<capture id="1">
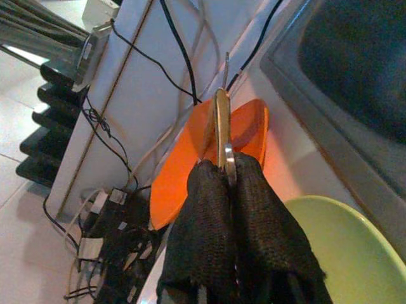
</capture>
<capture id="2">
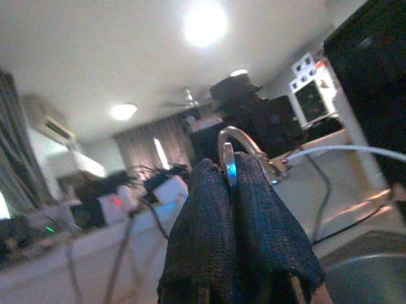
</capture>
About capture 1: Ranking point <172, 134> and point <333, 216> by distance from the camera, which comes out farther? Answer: Of point <172, 134> and point <333, 216>, the camera is farther from point <172, 134>.
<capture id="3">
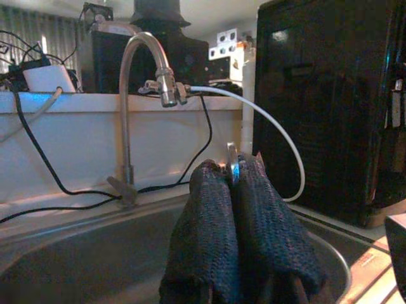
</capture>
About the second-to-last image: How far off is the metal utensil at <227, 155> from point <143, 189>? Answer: Straight-line distance, point <143, 189> to the metal utensil at <227, 155>: 49.7 cm.
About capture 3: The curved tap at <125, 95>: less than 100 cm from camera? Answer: Yes.
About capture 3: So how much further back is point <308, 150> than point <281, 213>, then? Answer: The front-to-back separation from point <281, 213> back to point <308, 150> is 45.2 cm.
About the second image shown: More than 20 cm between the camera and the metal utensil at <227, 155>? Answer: No.
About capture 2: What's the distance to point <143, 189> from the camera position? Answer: The z-distance from the camera to point <143, 189> is 55.8 cm.
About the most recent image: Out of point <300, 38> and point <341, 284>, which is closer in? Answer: Weighing point <300, 38> against point <341, 284> for camera distance, the nearer is point <341, 284>.
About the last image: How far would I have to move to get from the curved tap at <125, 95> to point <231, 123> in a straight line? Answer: Measured point to point, the curved tap at <125, 95> and point <231, 123> are 34.9 cm apart.
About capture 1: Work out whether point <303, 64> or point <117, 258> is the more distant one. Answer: Comparing how far point <303, 64> and point <117, 258> are from the camera, the farther is point <117, 258>.
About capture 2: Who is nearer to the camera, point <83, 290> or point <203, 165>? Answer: Between point <83, 290> and point <203, 165>, the one more in the foreground is point <203, 165>.
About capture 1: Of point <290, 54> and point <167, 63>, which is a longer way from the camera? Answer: Between point <290, 54> and point <167, 63>, the more distant from the lens is point <167, 63>.
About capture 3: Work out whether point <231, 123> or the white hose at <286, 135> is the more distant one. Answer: Measured from the camera, the farther of point <231, 123> and the white hose at <286, 135> is point <231, 123>.
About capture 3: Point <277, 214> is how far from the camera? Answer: Point <277, 214> sits 6.5 cm from the camera.
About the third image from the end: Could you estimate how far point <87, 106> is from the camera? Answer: The depth at point <87, 106> is 49.2 cm.
